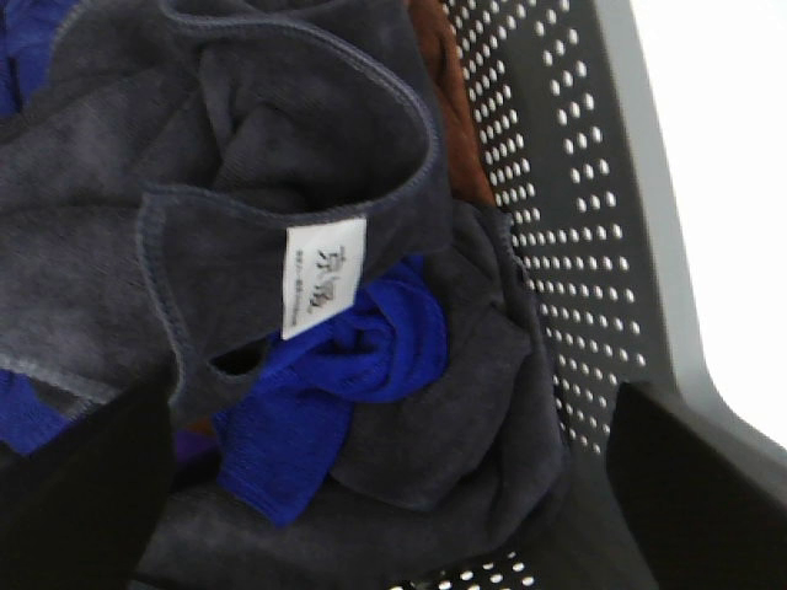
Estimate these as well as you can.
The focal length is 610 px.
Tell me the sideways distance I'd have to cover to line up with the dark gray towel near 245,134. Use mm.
Left 48 millimetres.

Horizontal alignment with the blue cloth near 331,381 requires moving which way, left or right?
Left.

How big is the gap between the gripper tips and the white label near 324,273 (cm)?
6.9 centimetres.

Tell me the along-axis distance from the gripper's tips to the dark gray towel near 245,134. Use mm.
107 millimetres.

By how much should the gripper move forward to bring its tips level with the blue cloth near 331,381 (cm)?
12.0 centimetres.

